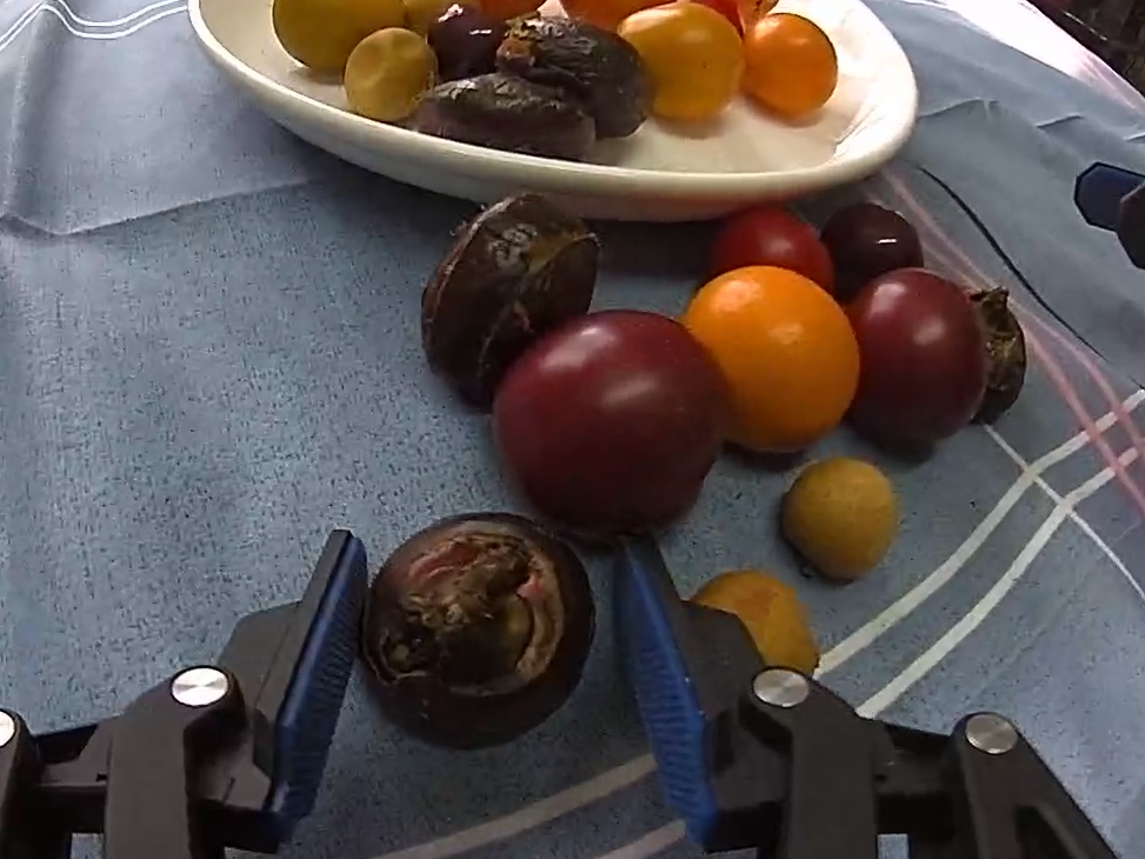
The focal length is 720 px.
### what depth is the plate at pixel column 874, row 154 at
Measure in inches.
7 inches

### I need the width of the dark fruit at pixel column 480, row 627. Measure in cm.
4 centimeters

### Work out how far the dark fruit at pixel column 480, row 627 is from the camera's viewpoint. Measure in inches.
4 inches

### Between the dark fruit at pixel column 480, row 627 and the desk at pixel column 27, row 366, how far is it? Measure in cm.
12 centimeters

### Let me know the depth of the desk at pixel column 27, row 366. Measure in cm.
14 centimeters

